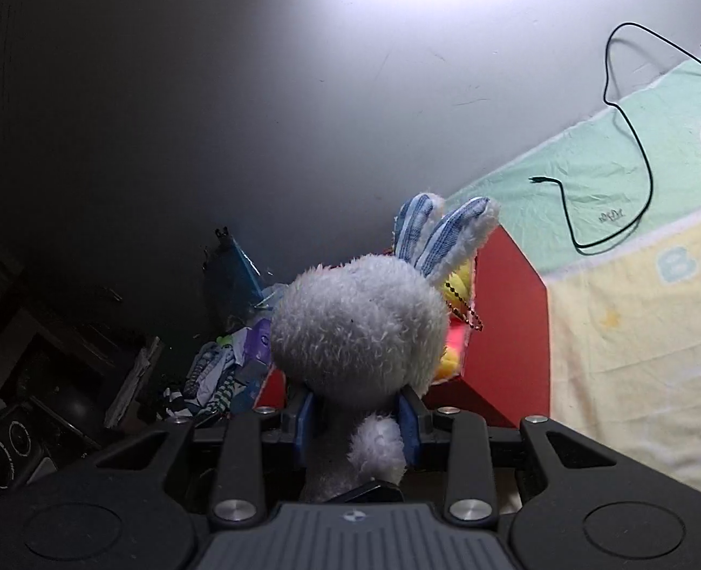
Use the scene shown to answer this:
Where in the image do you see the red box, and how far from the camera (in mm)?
[514,324], 300 mm

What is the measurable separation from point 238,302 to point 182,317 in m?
0.594

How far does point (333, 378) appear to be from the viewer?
0.403 ft

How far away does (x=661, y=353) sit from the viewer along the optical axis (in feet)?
0.788

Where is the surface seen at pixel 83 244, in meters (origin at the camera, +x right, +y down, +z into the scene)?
(-1.146, -0.179, 1.451)

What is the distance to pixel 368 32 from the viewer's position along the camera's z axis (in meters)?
0.561

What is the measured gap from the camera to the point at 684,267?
26.1cm

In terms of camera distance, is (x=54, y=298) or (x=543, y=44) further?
(x=54, y=298)

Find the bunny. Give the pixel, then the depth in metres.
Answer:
[357, 324], 0.123 metres

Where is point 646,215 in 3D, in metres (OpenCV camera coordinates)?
(0.305, -0.074, 0.329)

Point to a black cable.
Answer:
(647,164)

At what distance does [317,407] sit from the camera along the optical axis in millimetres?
128

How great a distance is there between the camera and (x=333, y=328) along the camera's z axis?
12.4 cm

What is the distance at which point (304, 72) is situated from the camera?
651 mm

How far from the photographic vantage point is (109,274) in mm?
1533

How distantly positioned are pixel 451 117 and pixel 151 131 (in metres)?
0.721

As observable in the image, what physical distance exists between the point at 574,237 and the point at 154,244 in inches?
48.43

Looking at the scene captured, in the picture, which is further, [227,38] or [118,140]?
[118,140]

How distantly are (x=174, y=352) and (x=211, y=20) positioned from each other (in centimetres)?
79.5

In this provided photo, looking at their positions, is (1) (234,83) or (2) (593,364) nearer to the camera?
(2) (593,364)
